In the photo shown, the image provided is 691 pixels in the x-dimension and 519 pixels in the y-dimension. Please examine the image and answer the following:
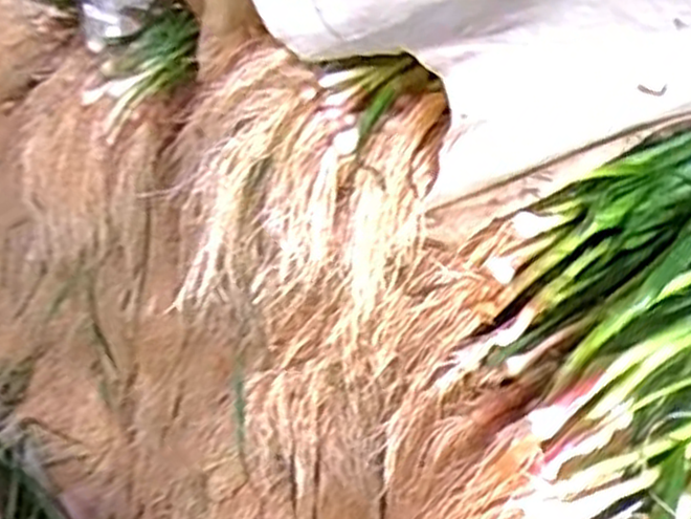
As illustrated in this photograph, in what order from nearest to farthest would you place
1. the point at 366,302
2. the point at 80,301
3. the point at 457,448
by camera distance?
the point at 457,448
the point at 366,302
the point at 80,301

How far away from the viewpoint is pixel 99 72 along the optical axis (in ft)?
2.62

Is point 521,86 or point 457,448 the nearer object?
point 457,448

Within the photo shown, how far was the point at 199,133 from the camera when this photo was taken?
0.61 m

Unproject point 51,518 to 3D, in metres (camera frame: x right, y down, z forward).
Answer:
(-0.365, 0.322, 1.054)

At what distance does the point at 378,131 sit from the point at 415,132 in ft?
0.08

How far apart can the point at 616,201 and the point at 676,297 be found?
10.7 cm

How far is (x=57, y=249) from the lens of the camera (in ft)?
2.79

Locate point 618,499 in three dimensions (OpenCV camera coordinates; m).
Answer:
(0.147, 0.129, 0.435)

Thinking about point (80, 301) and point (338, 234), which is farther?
point (80, 301)

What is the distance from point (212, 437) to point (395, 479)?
25.5cm

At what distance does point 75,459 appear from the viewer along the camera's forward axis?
1.05 meters

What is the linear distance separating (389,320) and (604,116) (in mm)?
240

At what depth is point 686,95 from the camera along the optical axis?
2.212 ft

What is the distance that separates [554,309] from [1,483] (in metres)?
0.88

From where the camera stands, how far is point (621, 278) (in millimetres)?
533

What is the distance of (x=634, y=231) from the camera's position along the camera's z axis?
0.56 metres

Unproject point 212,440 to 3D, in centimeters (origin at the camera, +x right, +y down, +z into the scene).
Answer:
(-11.3, 15.4, 70.9)

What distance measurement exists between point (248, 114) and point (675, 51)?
0.38 meters

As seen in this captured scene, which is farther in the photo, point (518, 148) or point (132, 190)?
point (132, 190)

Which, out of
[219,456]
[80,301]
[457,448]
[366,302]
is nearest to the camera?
[457,448]

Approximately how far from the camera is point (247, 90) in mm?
598

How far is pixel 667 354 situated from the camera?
455 mm
